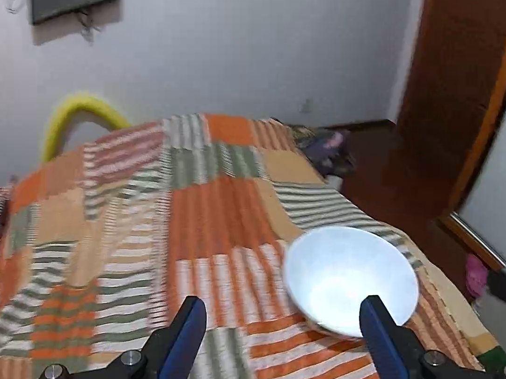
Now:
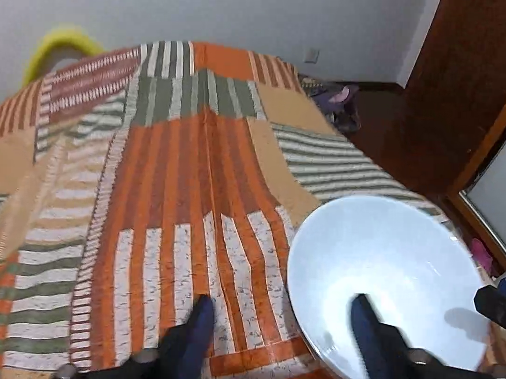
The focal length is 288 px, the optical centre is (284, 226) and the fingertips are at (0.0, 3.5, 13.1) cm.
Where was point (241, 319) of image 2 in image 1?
[261, 304]
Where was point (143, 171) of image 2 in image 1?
[186, 222]
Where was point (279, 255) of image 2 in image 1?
[281, 268]
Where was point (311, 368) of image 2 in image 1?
[306, 330]
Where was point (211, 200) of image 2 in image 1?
[236, 238]
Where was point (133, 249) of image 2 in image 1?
[188, 271]
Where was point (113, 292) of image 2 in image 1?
[179, 296]
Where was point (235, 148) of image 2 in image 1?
[247, 201]
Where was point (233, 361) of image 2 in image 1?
[259, 326]
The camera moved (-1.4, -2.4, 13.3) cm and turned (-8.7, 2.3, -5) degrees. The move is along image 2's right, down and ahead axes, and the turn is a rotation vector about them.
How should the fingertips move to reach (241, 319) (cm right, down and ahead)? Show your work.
In image 1: (261, 304)
Lens distortion: small
Corrected for the turn = (261, 304) rotated by (8.7, -2.3, 5) degrees = (245, 256)
Parallax in y = 256 − 319 = -63 px
Pixels from centre = 256 − 226 = 30 px
Depth = (focal length × move down − pixels from centre × move ahead) ÷ parallax = (288 × (-2.4) − 30 × 13.3) ÷ (-63) = (-691.2 − 399) ÷ (-63) = -1090.2 ÷ (-63) = 17.3 cm
Right of the camera ≈ -2.7 cm
Down from the camera ≈ 5.8 cm
Offset = (right, down, depth) − fingertips = (-2.7, 5.8, 17.3) − (0.0, 3.5, 13.1) = (-2.7, 2.3, 4.2) cm
Is that point where the fingertips would close? no
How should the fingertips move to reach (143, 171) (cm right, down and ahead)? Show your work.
In image 1: (186, 222)
Lens distortion: too large to triangulate
Estimated depth ≈ 25.9 cm
Right of the camera ≈ -14.1 cm
Down from the camera ≈ -5.5 cm
Offset = (right, down, depth) − fingertips = (-14.1, -5.5, 25.9) − (0.0, 3.5, 13.1) = (-14.1, -9.0, 12.8) cm
Is that point where the fingertips would close? no
